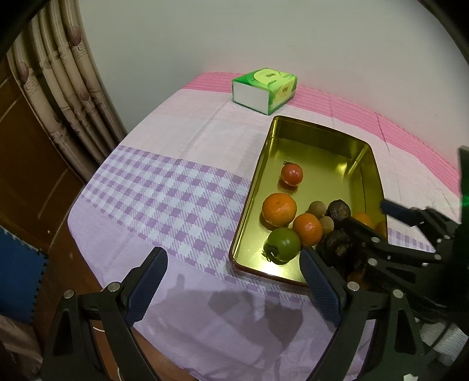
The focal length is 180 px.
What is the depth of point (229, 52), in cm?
41.4
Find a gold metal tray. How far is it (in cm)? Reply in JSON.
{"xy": [337, 163], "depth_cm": 26.5}
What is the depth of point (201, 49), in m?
0.424
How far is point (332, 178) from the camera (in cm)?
25.1
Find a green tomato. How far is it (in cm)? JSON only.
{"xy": [282, 243], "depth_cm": 17.3}
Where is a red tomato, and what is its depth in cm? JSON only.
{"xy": [292, 172], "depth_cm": 22.7}
